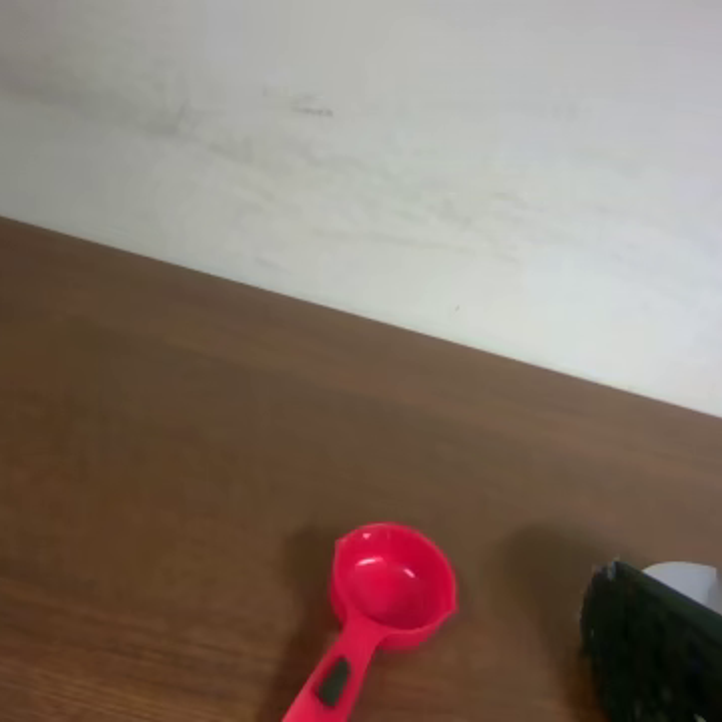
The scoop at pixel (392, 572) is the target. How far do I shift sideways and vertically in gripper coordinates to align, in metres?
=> Move the gripper 0.050 meters right and 0.165 meters down.
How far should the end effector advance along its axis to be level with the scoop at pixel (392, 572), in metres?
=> The scoop at pixel (392, 572) is 0.175 meters ahead.
